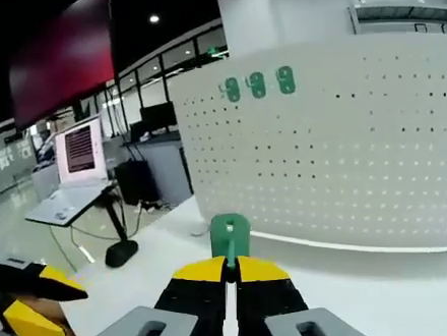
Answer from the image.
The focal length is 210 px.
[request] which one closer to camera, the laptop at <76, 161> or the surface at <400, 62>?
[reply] The surface at <400, 62>
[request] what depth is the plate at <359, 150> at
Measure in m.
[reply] About 0.281 metres
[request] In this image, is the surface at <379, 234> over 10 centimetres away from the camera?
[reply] Yes
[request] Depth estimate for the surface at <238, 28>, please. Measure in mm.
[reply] About 2380 millimetres
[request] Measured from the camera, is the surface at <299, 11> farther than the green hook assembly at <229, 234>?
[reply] Yes
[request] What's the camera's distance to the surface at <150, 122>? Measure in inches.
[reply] About 109.7 inches
